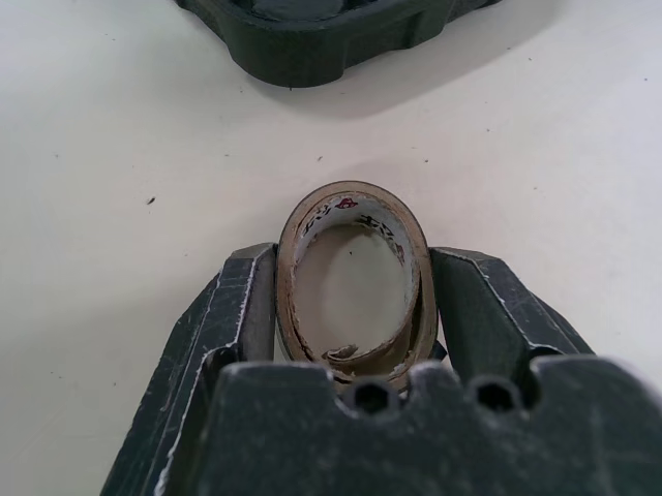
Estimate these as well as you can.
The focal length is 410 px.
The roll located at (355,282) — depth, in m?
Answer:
0.113m
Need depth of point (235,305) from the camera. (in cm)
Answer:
6.9cm
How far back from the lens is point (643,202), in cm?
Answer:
13.8cm
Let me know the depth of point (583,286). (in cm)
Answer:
12.4cm
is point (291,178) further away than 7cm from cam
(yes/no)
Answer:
yes
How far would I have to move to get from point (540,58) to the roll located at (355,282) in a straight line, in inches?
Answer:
4.7in
